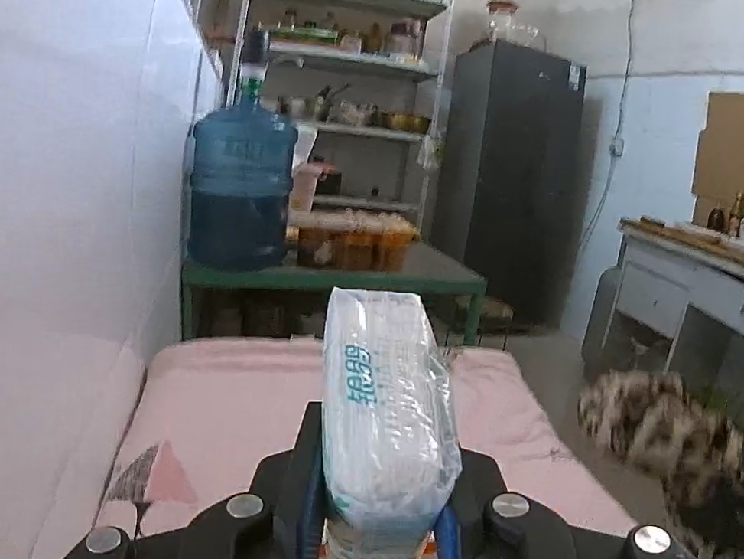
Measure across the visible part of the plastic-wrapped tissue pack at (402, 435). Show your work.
True span ~ 2.6 cm
Edge pixels: (321, 437), (456, 435)
Span in pixels = sqrt((456 - 321)**2 + (437 - 435)**2) = 135 px
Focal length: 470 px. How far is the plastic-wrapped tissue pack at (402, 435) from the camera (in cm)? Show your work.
Depth = focal length * true span / span in pixels = 470 * 2.6 / 135 = 9.1 cm
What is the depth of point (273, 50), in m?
1.935
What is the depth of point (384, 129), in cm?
218.8
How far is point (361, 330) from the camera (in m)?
0.101
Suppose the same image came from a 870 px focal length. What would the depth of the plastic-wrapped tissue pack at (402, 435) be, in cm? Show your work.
Depth = focal length * true span / span in pixels = 870 * 2.6 / 135 = 16.8 cm
